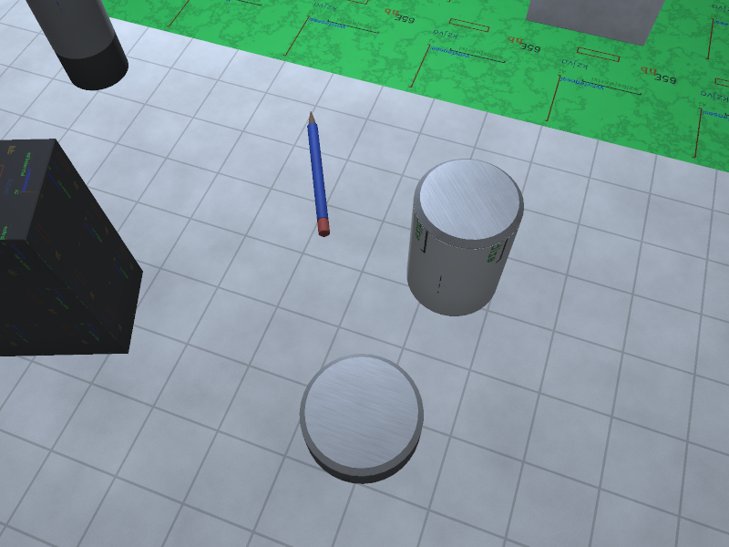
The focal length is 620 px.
What's the distance from my viewpoint to the pen near (318, 178)? Report lengths in mm. Leave out the unit.

549

Report the depth value at the can near (461, 234). Report lengths in mm. Leave out the unit.

399

If I'm looking through this camera, how far away is the point at (405, 269)? Report lengths in mm. Leave out the unit.

513

How far is the point at (9, 349) from where the picture was taken? Report lengths in mm. Leave out the unit.

468

